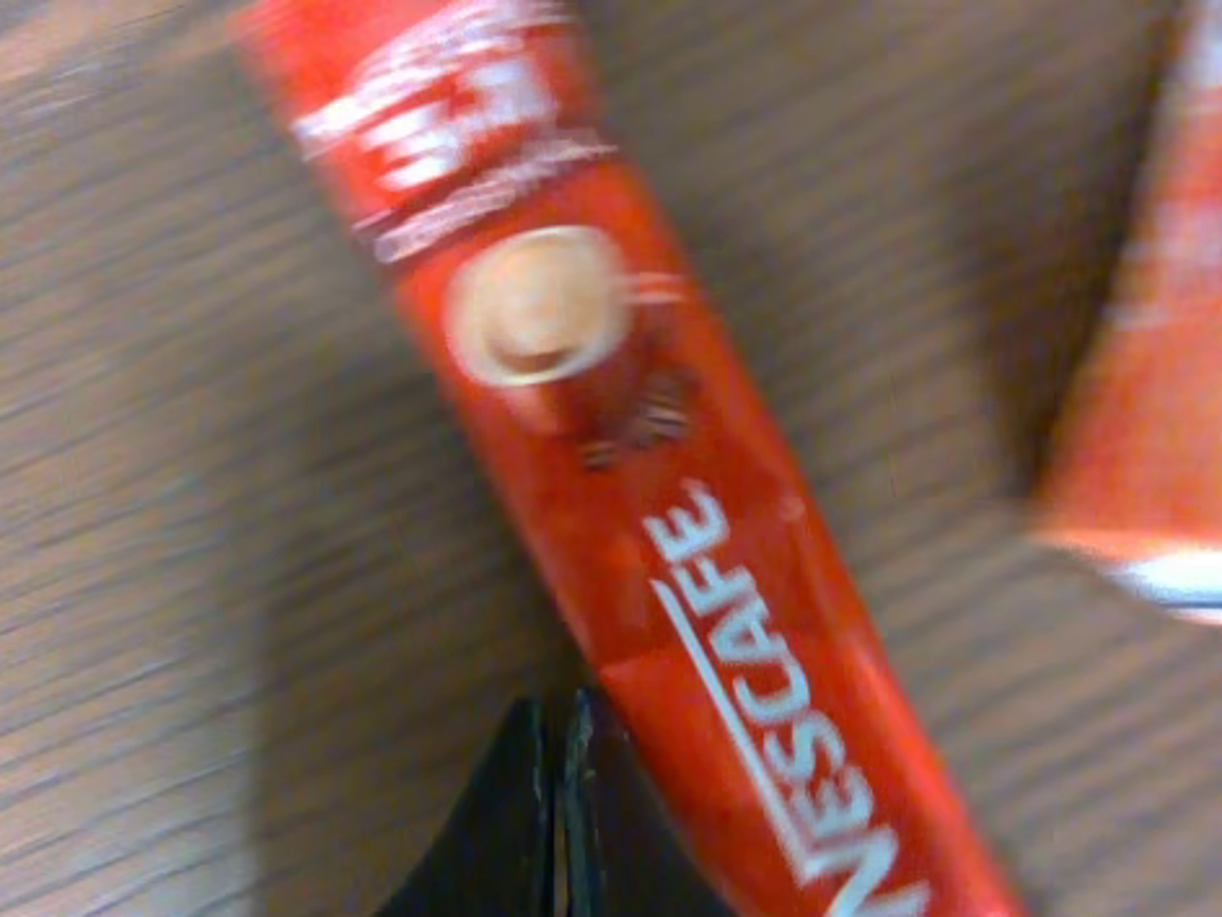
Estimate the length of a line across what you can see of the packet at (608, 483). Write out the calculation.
Real size ≈ 2.7 cm
Edges: (520, 533), (760, 399)
Size in pixels = √((760 − 520)² + (533 − 399)²) = 275 px
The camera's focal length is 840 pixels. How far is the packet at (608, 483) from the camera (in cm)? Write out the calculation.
Distance = focal length × real size ÷ size in pixels = 840 × 2.7 ÷ 275 = 8.2 cm
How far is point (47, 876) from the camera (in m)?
0.099
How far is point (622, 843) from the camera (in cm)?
6.7
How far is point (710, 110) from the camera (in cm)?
10.5
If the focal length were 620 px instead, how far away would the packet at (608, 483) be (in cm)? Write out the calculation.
Distance = focal length × real size ÷ size in pixels = 620 × 2.7 ÷ 275 = 6.1 cm
